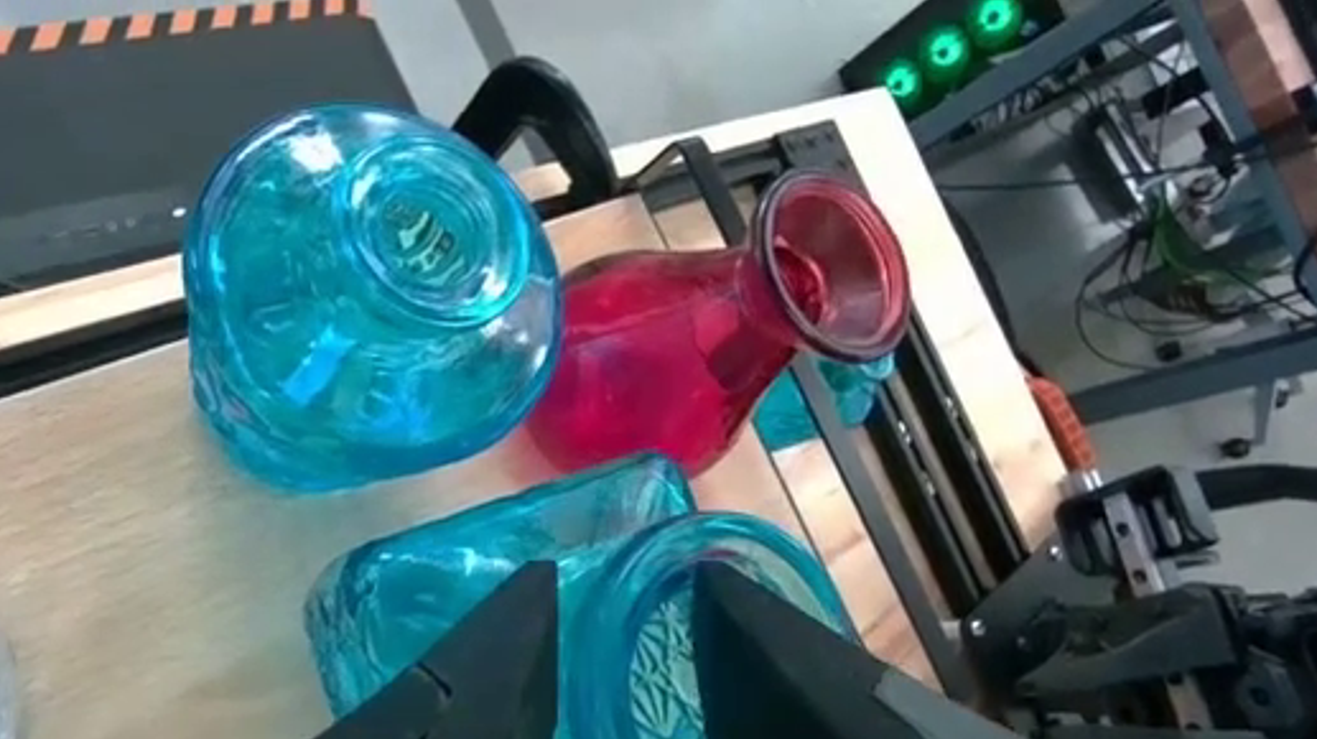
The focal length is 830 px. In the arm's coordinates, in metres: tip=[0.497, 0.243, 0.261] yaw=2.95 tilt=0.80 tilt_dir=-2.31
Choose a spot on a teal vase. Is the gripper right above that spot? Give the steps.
Teal vase: at (582, 666)
Going straight down, the gripper lands at: (637, 599)
Error right in the picture ≈ -0.007 m
Error up in the picture ≈ -0.008 m
Picture right, in the arm's axes = (cos(yaw), sin(yaw)) = (cos(2.95), sin(2.95)) = (-0.982, 0.190)
Picture up, in the arm's axes = (-sin(yaw), cos(yaw)) = (-0.190, -0.982)
Move = error right × picture right + error up × picture up = -0.007 × (-0.982, 0.190) + (-0.008) × (-0.190, -0.982) = (0.008, 0.007) m
New position = tip + move = (0.497, 0.243) + (0.008, 0.007) = (0.505, 0.250) m
Length of the move = √(0.008² + 0.007²) = 0.011 m
Lined up (within 0.02 m)? 0.011 < 0.02, so yes
